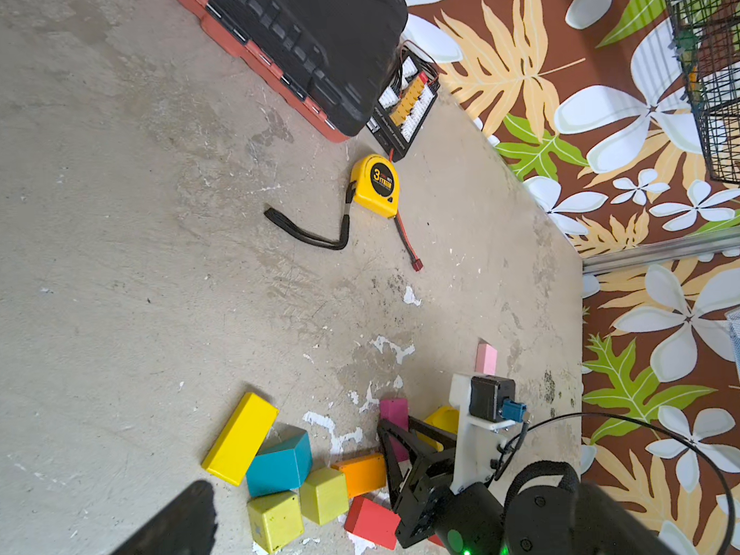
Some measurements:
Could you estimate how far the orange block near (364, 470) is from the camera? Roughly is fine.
About 346 mm
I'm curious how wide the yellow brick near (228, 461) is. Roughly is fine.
About 31 mm
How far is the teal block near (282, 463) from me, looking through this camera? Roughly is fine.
About 285 mm
